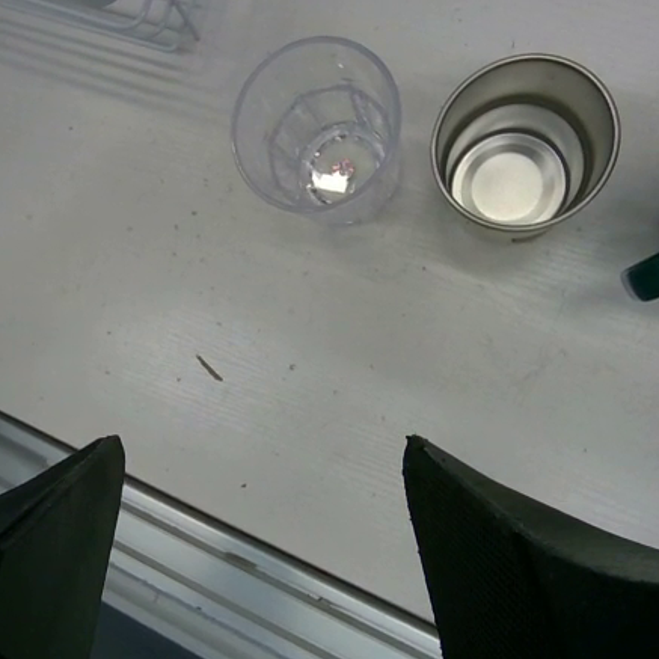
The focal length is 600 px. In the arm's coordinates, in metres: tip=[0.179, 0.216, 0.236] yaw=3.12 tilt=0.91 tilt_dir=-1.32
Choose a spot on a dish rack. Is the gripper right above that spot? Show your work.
Dish rack: pixel (157, 21)
Where the gripper would land: (385, 391)
Error right in the picture ≈ -0.150 m
Error up in the picture ≈ 0.247 m
Picture right, in the arm's axes = (cos(yaw), sin(yaw)) = (cos(3.12), sin(3.12)) = (-1.000, 0.022)
Picture up, in the arm's axes = (-sin(yaw), cos(yaw)) = (-0.022, -1.000)
Move = error right × picture right + error up × picture up = -0.150 × (-1.000, 0.022) + 0.247 × (-0.022, -1.000) = (0.145, -0.250) m
New position = tip + move = (0.179, 0.216) + (0.145, -0.250) = (0.324, -0.034) m
Distance to move = √(0.145² + (-0.250)²) = 0.289 m
Lined up (within 0.02 m)? 0.289 ≥ 0.02, so no
